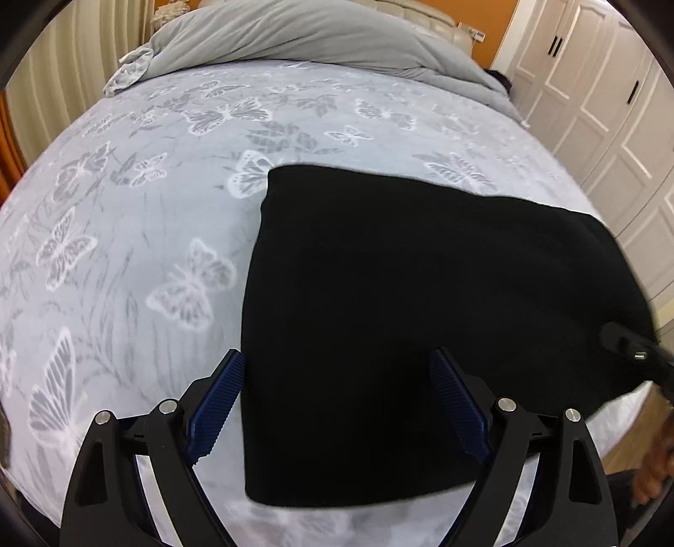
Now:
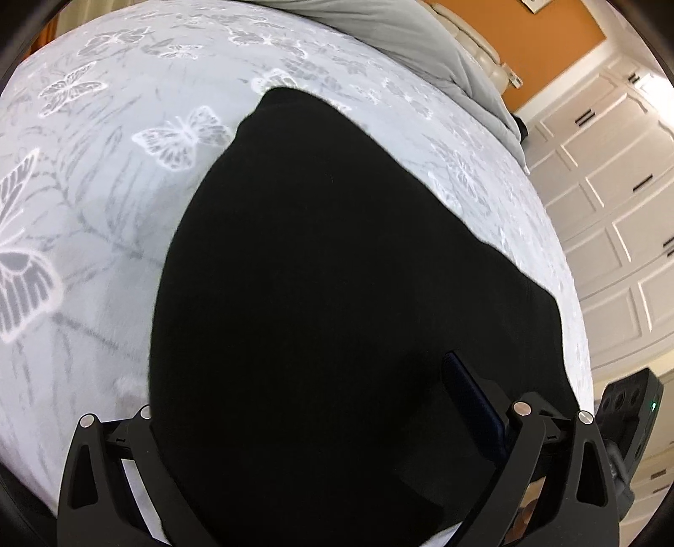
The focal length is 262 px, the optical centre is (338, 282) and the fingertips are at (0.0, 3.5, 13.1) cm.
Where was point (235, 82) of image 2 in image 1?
[212, 192]
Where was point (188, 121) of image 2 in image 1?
[188, 267]
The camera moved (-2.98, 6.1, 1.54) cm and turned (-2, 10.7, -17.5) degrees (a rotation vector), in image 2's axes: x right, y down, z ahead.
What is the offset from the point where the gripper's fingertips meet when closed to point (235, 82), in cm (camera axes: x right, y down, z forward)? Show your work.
Same point in image 1: (212, 192)
Lens distortion: too large to triangulate
Estimated depth ~ 18.6 cm
Right of the camera ~ -10.2 cm
Down from the camera ~ -19.8 cm
From the fingertips = (right, down, depth) - fingertips = (-10.2, -19.8, 18.6) - (0.0, 3.5, 13.1) = (-10.2, -23.3, 5.5) cm
Between the fingers? no
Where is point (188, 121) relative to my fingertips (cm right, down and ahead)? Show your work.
Same point in image 1: (188, 267)
Lens distortion: too large to triangulate
Estimated depth ~ 14.2 cm
Right of the camera ~ -11.0 cm
Down from the camera ~ -11.9 cm
From the fingertips = (right, down, depth) - fingertips = (-11.0, -11.9, 14.2) - (0.0, 3.5, 13.1) = (-11.0, -15.4, 1.1) cm
Between the fingers? no
